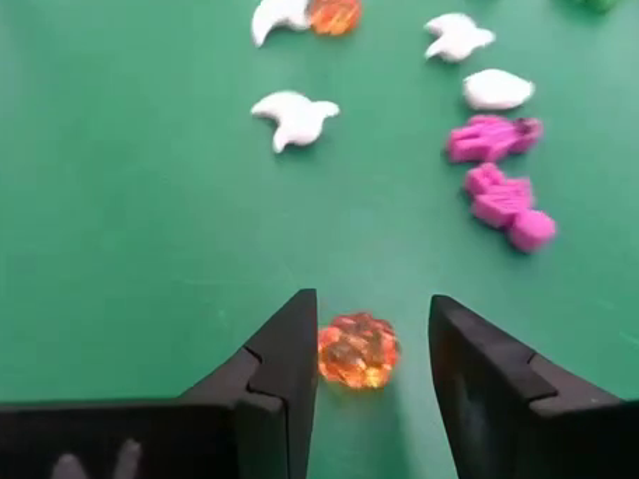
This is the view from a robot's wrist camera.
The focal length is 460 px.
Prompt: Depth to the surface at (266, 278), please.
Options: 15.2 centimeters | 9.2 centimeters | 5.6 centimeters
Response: 15.2 centimeters

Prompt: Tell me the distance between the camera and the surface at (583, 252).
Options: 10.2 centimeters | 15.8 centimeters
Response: 15.8 centimeters

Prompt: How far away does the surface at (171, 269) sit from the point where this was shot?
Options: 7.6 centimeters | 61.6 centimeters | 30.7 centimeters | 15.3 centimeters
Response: 15.3 centimeters

